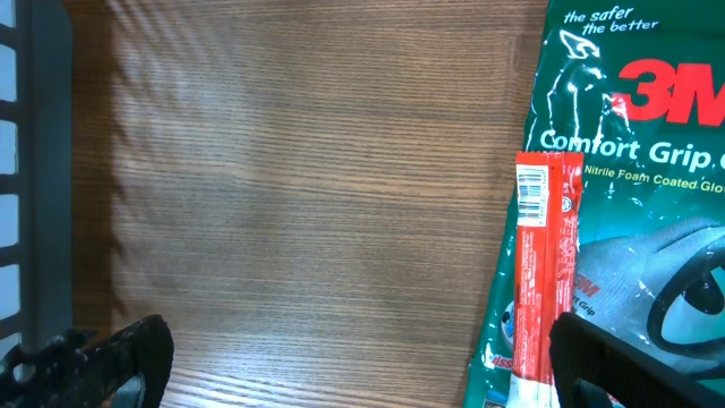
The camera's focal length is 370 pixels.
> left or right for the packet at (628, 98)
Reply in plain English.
Relative to my fingers, the packet at (628, 98) is on my right.
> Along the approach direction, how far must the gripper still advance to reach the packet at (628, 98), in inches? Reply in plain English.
Only counting the approach direction, the packet at (628, 98) is forward of the fingertip plane by 5 inches.
